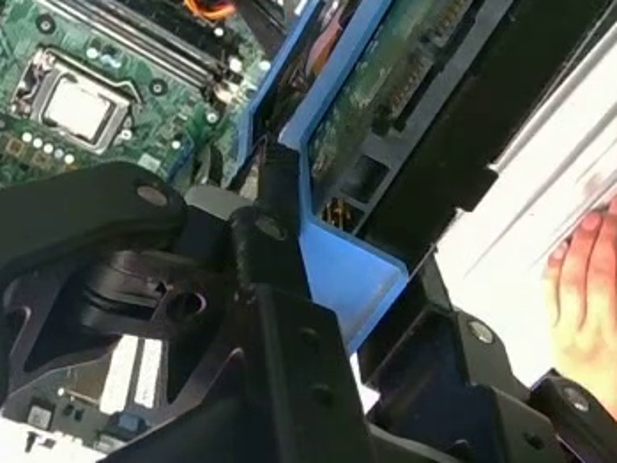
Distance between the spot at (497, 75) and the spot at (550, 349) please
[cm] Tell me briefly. About 51.5 cm.
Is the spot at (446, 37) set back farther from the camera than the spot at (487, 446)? yes
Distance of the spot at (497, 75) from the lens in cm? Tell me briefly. It's roughly 12.0 cm from the lens.
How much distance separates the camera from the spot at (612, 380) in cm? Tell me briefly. Looks like 55.4 cm.
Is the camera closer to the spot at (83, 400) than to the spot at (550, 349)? yes
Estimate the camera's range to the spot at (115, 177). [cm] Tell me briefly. That's 11.0 cm.
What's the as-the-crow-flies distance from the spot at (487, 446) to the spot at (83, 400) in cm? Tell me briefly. Best guess: 39.1 cm.
